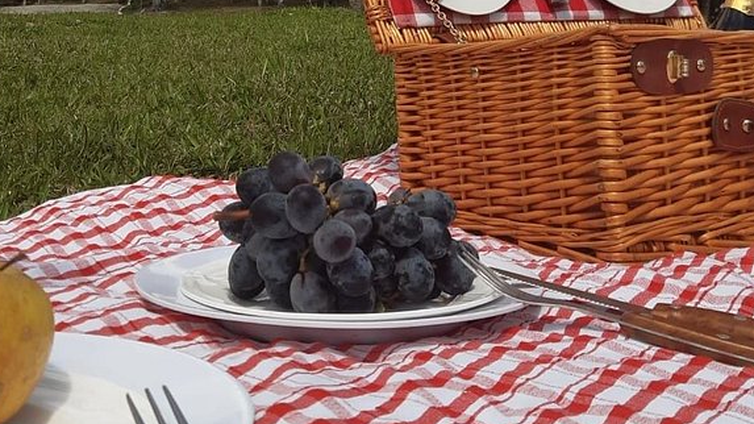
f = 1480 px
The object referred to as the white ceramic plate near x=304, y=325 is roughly 246 mm long.
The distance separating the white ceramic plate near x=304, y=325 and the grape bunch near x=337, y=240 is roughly 58 mm.
